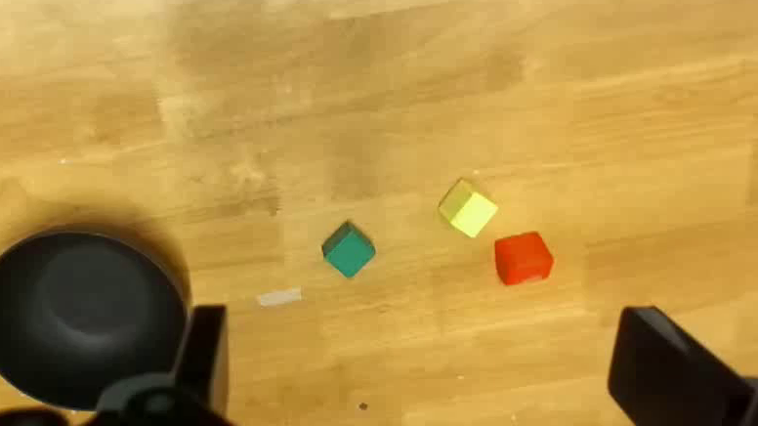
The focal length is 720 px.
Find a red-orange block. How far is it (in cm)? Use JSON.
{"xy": [524, 259], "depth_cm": 64.0}
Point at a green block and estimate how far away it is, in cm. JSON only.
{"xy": [346, 249], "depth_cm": 62.4}
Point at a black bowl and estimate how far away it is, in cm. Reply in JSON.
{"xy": [81, 313], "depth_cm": 63.5}
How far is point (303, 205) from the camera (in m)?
0.61
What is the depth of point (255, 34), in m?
0.55
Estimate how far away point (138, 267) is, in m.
0.62
